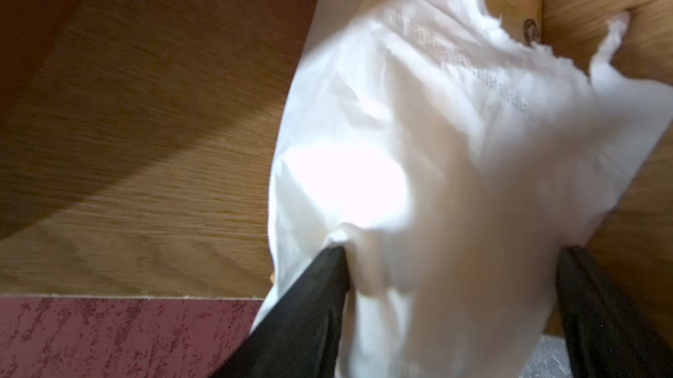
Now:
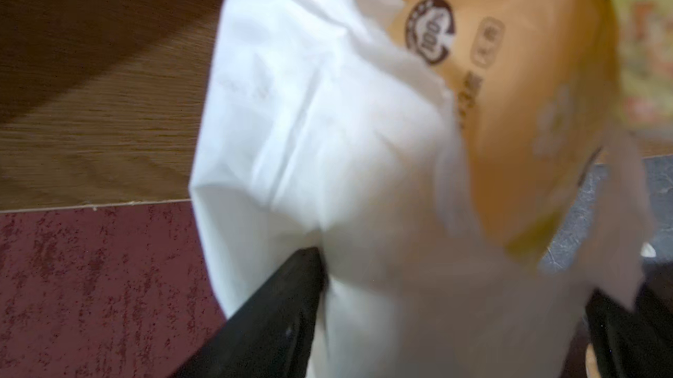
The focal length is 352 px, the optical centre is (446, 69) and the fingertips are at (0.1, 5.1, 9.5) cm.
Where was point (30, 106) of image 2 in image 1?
[117, 178]
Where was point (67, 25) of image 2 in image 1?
[168, 95]
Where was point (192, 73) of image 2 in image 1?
[268, 152]
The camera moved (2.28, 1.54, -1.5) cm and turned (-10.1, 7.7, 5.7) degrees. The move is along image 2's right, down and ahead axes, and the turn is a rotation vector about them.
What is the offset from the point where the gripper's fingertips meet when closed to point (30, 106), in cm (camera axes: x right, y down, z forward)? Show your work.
In image 1: (117, 178)
Lens distortion: small
With the camera's turn undone = (117, 178) rotated by (10.1, -7.7, -5.7) degrees = (47, 161)
Parallax in y = 161 - 106 = 55 px
Pixels from centre = 161 - 69 = 92 px
Depth = (focal length * move down - pixels from centre * move ahead) / parallax = (352 * 1.54 - 92 * (-1.5)) / 55 = (542.08 - (-138)) / 55 = 680.08 / 55 = 12.4 cm
Right of the camera = (x - centre x) * depth / focal length = (30 - 446) * 12.4 / 352 = -14.7 cm
Down from the camera = (y - centre y) * depth / focal length = (106 - 69) * 12.4 / 352 = 1.3 cm
Offset = (right, down, depth) - fingertips = (-14.7, 1.3, 12.4) - (0.1, 5.1, 9.5) = (-14.8, -3.8, 2.9) cm
Between the fingers? no
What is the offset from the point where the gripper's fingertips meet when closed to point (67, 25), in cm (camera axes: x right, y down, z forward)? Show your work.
In image 1: (168, 95)
Lens distortion: small, but non-square pixels can throw off triangulation
Depth: about 14.7 cm
Right of the camera: about -15.9 cm
Down from the camera: about -1.7 cm
Offset = (right, down, depth) - fingertips = (-15.9, -1.7, 14.7) - (0.1, 5.1, 9.5) = (-16.0, -6.8, 5.2) cm
Between the fingers? no
